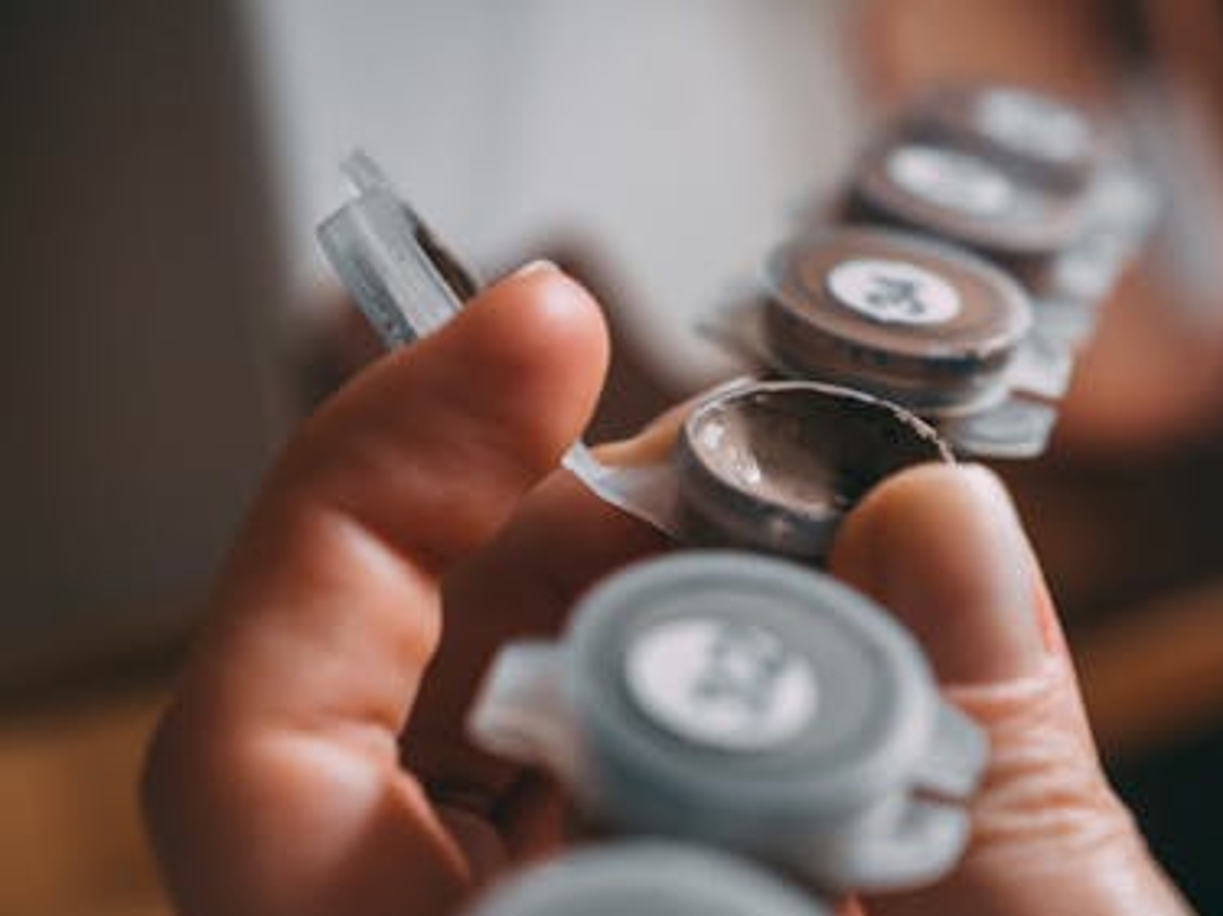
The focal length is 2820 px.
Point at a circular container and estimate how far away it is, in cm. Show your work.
Position in the image: (741, 722)
Endpoints: (500, 656), (976, 787)
Apparent size = √((976 − 500)² + (787 − 656)²) = 494 px
Real size ≈ 3.8 cm
Depth = focal length × real size ÷ apparent size = 2820 × 3.8 ÷ 494 = 21.7 cm
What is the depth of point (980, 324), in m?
0.287
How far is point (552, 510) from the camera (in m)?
0.277
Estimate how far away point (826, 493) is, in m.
0.264
